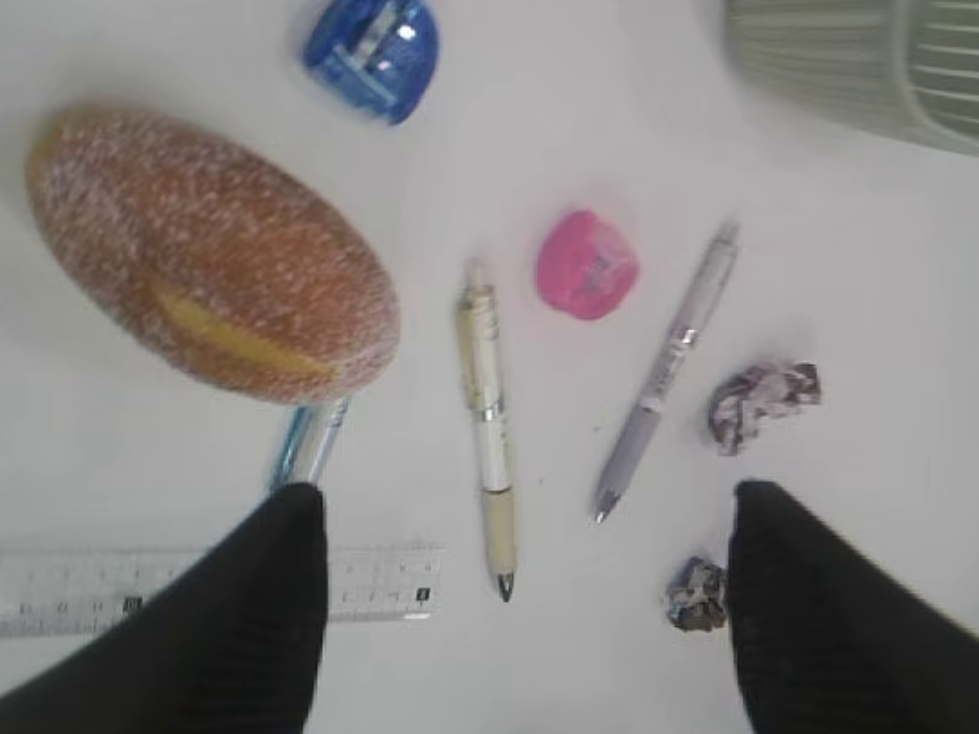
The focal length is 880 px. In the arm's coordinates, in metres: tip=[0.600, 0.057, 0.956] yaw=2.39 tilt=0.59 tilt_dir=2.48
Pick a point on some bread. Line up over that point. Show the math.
Bread: at (213, 255)
Spot straight below the gripper: (237, 300)
Error right in the picture ≈ -0.005 m
Error up in the picture ≈ 0.012 m
Picture right, in the arm's axes = (cos(yaw), sin(yaw)) = (cos(2.39), sin(2.39)) = (-0.731, 0.683)
Picture up, in the arm's axes = (-sin(yaw), cos(yaw)) = (-0.683, -0.731)
Move = error right × picture right + error up × picture up = -0.005 × (-0.731, 0.683) + 0.012 × (-0.683, -0.731) = (-0.005, -0.012) m
Target = tip + move = (0.600, 0.057) + (-0.005, -0.012) = (0.595, 0.045) m
Distance to move = √((-0.005)² + (-0.012)²) = 0.013 m
Lined up before moving (within 0.02 m)? 0.013 < 0.02, so yes
